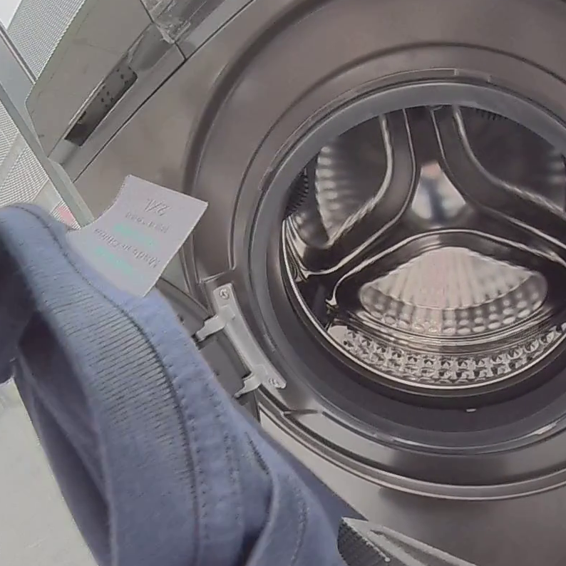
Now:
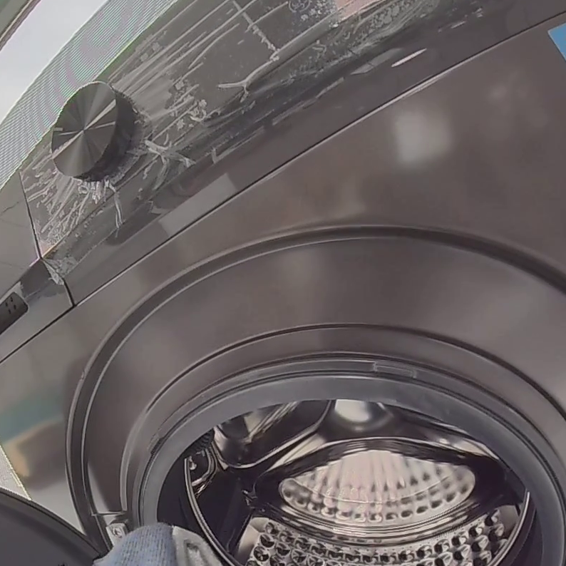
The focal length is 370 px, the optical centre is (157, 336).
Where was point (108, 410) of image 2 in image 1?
[218, 159]
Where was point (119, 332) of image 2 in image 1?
[229, 76]
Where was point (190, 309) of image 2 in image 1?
[295, 42]
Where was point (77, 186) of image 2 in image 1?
out of view
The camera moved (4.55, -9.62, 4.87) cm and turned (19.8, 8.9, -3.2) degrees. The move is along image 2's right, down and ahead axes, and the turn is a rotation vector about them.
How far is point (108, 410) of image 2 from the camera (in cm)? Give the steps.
In image 1: (218, 159)
Lens distortion: too large to triangulate
Depth ≈ 28.1 cm
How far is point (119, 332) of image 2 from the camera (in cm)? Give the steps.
In image 1: (229, 76)
Lens distortion: too large to triangulate
Depth ≈ 24.8 cm
